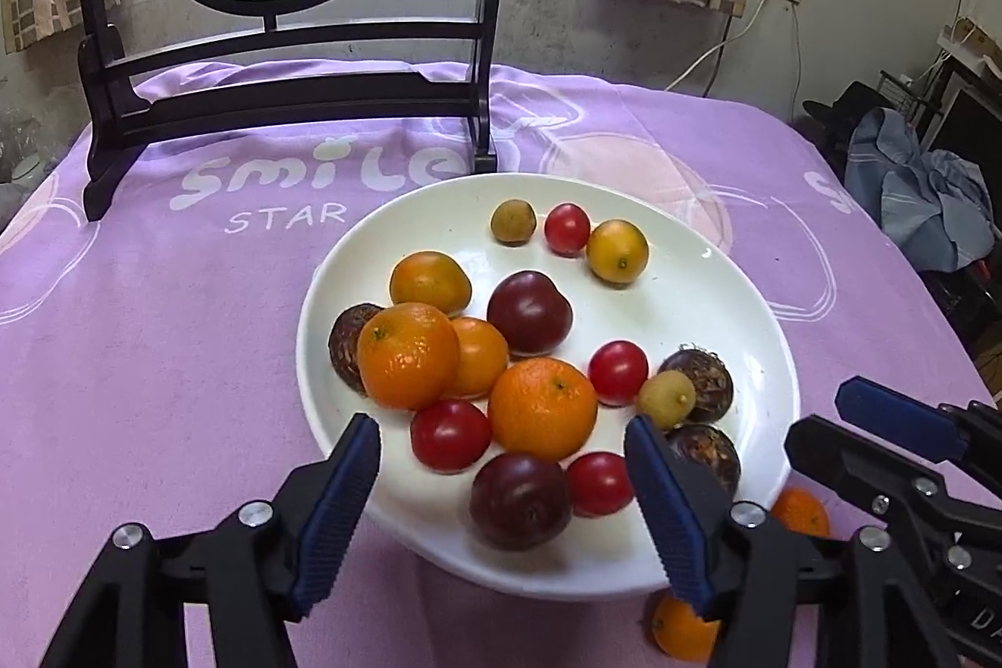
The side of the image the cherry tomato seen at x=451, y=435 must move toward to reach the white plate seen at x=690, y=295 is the right.
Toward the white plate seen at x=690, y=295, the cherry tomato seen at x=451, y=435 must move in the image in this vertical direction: up.
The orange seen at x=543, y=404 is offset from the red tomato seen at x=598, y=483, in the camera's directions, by 21 millimetres to the left, 31 millimetres up and 7 millimetres forward.
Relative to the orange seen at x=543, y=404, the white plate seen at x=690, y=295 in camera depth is farther.
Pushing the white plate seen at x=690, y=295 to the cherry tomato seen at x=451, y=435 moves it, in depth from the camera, closer
